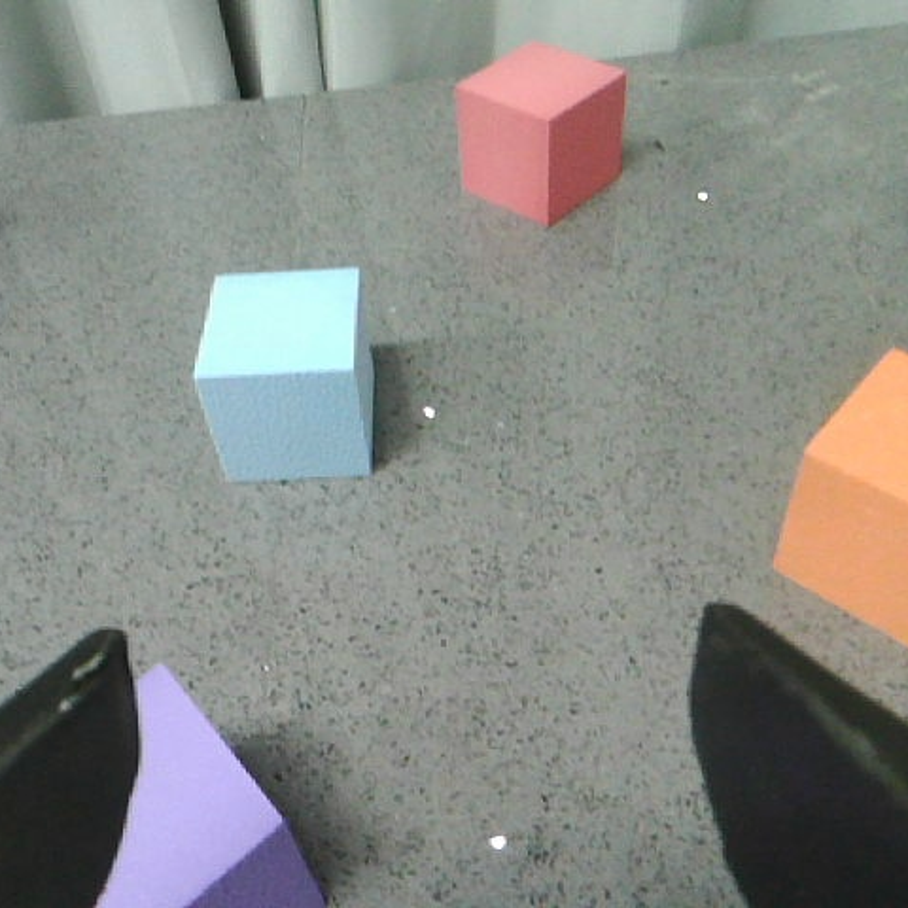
- Along the image's horizontal axis, which side of the jaws does the blue block at x=286, y=358 fall on?
= left
- Along the horizontal axis, is the gripper to the left of the orange cube at x=899, y=521? (yes/no)
= yes
- Should the blue block at x=286, y=358 go down or up in the frame in order to reach the orange cube at x=899, y=521?
= down
- which direction in depth does the textured red cube at x=543, y=112 travel to get to the orange cube at x=899, y=521: farther from the camera or closer to it?
= closer
- To drag the orange cube at x=899, y=521 across to the textured red cube at x=543, y=112, does it go up or down in the image?
= up
- which way does the blue block at x=286, y=358 need to move to get to the textured red cube at x=543, y=112? left or right?
= right
